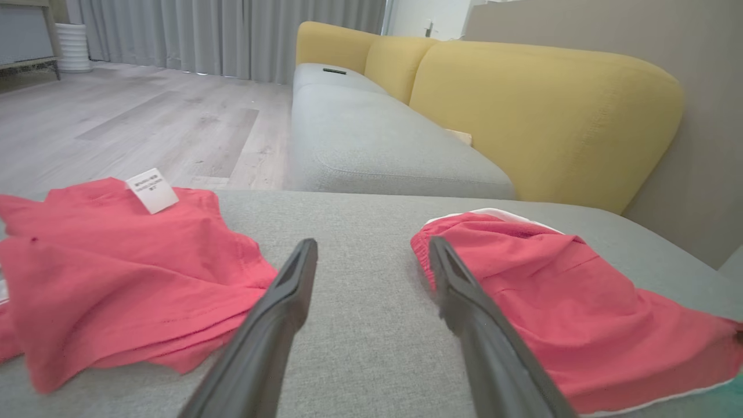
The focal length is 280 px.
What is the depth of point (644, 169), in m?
0.712
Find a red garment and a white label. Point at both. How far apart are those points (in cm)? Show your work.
Red garment: pixel (137, 285), depth ≈ 17.6 cm
White label: pixel (148, 184), depth ≈ 22.9 cm
Difference across the image ≈ 7.9 cm
Depth difference = 22.9 - 17.6 = 5.3 cm
Distance = sqrt(difference across the image^2 + depth difference^2) = sqrt(7.9^2 + 5.3^2) = 9.5 cm
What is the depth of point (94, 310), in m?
0.160
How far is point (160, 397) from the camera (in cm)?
15.7
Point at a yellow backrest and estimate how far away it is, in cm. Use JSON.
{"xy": [569, 114], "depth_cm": 67.2}
